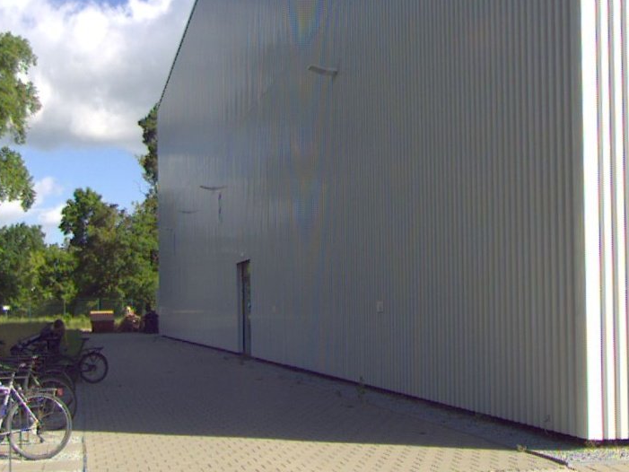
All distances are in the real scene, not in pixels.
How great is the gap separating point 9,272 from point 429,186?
52.6 meters

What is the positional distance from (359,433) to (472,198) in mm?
3368

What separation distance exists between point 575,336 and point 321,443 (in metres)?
2.83

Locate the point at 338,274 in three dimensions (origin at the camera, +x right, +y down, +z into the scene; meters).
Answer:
(0.45, 0.72, 17.32)

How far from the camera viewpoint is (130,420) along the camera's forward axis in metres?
11.7

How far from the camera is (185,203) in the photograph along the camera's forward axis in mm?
40953

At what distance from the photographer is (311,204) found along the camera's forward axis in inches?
757

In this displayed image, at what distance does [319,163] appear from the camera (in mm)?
18654

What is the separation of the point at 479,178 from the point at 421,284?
230 centimetres

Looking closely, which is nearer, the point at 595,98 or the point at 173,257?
the point at 595,98

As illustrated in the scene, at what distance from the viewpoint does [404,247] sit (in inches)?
551

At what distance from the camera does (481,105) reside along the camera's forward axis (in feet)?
37.8

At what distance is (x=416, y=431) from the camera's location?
33.7 feet

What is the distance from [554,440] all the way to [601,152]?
2890mm

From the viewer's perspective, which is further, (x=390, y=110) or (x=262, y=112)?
(x=262, y=112)

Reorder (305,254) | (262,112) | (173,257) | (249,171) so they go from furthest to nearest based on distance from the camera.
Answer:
(173,257) → (249,171) → (262,112) → (305,254)

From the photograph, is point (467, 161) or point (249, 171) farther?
point (249, 171)

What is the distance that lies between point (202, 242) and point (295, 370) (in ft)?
56.4

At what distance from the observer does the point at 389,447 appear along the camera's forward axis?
918 cm

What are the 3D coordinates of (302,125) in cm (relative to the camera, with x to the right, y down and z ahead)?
(-29, -237, 2004)

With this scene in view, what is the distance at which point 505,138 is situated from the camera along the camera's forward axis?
10.9 m

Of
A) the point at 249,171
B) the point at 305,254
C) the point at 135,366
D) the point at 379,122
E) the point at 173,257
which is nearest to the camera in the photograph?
the point at 379,122

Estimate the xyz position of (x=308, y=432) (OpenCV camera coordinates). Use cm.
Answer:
(-8, 226, 1053)
